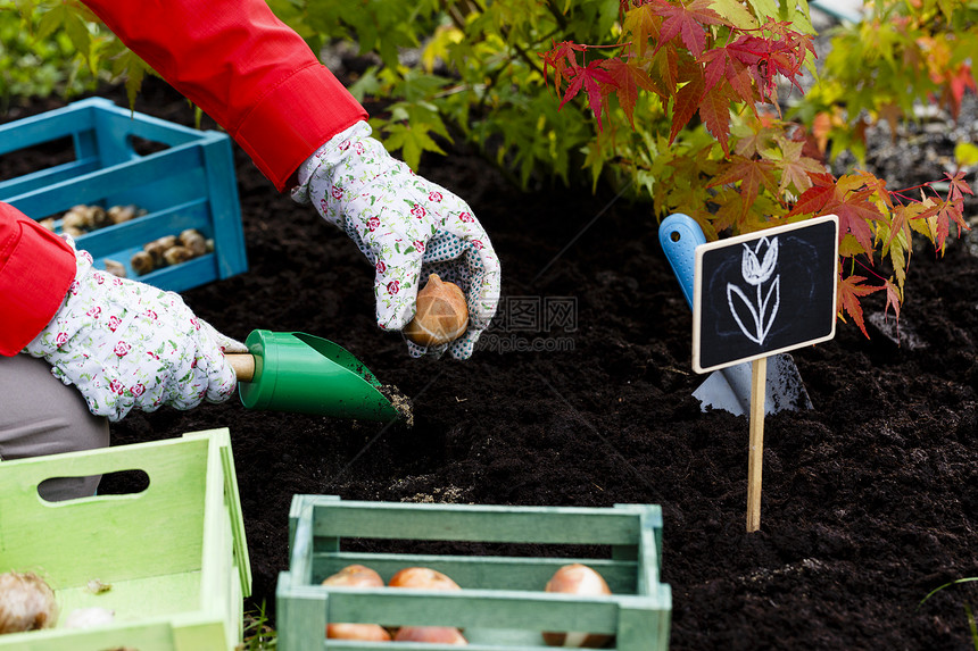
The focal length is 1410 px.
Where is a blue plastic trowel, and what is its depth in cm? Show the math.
Location: (729, 376)
Opposite edges: (663, 219), (772, 412)
Apparent size = sqrt((772 - 663)^2 + (412 - 219)^2) = 222 px
True size: about 18.9 cm
Distance from the camera = focal length * true size / apparent size = 1410 * 18.9 / 222 = 120.0 cm
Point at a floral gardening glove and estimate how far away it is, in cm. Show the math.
Location: (402, 231)
Opposite edges: (324, 144), (488, 324)
Apparent size = sqrt((488 - 324)^2 + (324 - 144)^2) = 244 px
True size: about 18.4 cm
Distance from the camera = focal length * true size / apparent size = 1410 * 18.4 / 244 = 106.3 cm
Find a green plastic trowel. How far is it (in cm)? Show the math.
Location: (306, 377)
Opposite edges: (229, 355), (402, 414)
Apparent size = sqrt((402 - 229)^2 + (414 - 355)^2) = 183 px
True size: about 14.7 cm
Distance from the camera = focal length * true size / apparent size = 1410 * 14.7 / 183 = 113.3 cm
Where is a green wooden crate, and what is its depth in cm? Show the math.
Location: (481, 581)
Opposite edges: (280, 574), (669, 587)
Apparent size = sqrt((669 - 280)^2 + (587 - 574)^2) = 389 px
True size: about 23.9 cm
Distance from the camera = focal length * true size / apparent size = 1410 * 23.9 / 389 = 86.6 cm
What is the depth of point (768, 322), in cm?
97.1
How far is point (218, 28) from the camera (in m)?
1.033
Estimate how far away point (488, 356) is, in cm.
132.0
